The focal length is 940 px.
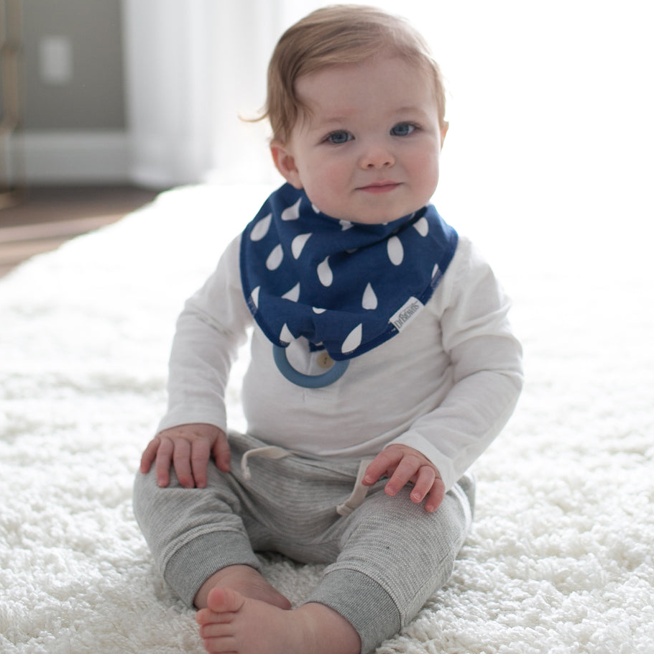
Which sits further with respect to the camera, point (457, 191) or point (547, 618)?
point (457, 191)

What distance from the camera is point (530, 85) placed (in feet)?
9.19

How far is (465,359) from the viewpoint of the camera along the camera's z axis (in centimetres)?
82

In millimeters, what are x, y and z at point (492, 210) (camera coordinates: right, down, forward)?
(445, -312, 2514)

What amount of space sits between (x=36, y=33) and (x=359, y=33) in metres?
2.84

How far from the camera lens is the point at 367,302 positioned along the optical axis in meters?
0.81

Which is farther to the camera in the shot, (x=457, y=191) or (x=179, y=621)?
(x=457, y=191)

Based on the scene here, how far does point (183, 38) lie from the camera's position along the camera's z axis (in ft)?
10.2

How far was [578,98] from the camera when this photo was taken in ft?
9.19

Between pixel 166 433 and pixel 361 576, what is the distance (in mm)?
245

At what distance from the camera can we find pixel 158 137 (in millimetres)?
3241

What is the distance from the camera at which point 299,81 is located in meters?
0.80

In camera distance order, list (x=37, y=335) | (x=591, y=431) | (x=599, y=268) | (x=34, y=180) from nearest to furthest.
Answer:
(x=591, y=431) < (x=37, y=335) < (x=599, y=268) < (x=34, y=180)

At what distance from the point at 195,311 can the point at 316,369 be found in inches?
6.3

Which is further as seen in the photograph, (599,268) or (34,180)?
(34,180)

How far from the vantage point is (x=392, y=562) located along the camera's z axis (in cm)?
68

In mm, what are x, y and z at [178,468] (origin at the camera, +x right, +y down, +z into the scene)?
(-125, 119, 790)

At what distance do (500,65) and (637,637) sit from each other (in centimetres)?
235

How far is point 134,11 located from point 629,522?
279 cm

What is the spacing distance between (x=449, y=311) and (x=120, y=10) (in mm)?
2839

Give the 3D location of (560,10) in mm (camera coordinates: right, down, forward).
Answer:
(671, -911, 2689)

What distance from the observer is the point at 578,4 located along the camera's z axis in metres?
2.67

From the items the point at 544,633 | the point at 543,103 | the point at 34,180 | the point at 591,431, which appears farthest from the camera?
the point at 34,180
